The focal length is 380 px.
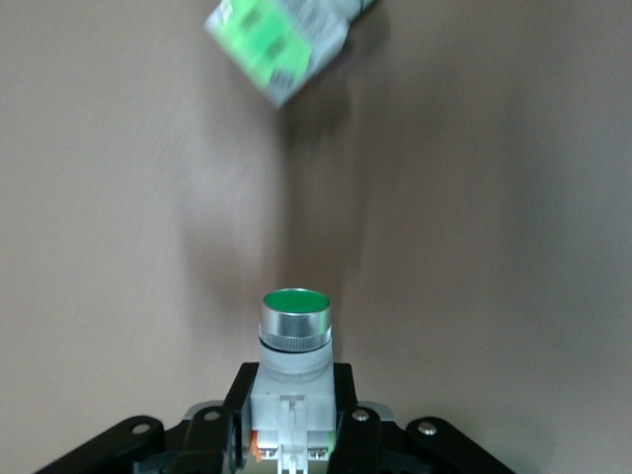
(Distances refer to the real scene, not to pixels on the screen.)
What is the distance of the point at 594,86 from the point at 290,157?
5.23 inches

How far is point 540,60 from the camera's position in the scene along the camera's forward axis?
15.8 centimetres

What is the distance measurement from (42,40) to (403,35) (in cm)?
14.1

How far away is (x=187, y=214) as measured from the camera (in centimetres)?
16.9

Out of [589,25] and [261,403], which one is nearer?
[261,403]

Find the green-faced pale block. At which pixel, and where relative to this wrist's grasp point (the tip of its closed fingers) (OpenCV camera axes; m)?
(281, 44), offset (-0.002, -0.128, -0.037)

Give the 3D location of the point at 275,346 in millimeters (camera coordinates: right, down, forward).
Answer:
(-16, 37, 135)

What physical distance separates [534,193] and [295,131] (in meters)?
0.112

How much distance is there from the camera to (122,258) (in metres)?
0.174

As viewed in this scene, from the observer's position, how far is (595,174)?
172mm

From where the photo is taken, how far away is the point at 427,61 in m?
0.155

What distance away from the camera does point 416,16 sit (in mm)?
151

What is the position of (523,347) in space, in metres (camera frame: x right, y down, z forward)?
(0.106, 0.055, 0.196)

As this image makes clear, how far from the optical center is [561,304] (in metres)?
0.190

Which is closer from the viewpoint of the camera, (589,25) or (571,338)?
(589,25)

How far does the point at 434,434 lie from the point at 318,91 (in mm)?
131

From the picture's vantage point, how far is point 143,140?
6.26 inches

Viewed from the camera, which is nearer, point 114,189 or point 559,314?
point 114,189
